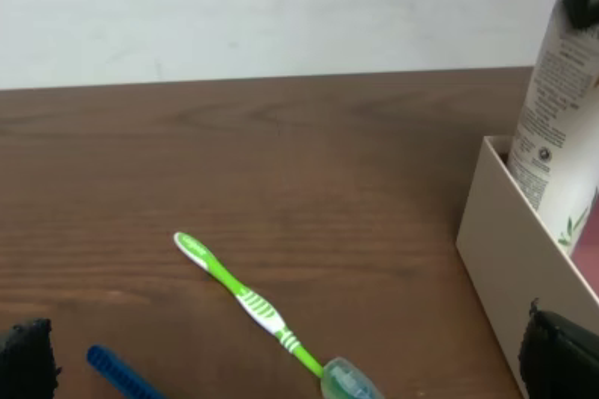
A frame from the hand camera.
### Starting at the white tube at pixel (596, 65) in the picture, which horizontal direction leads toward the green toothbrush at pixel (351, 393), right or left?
Left

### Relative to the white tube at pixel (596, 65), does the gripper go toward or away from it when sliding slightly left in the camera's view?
Away from

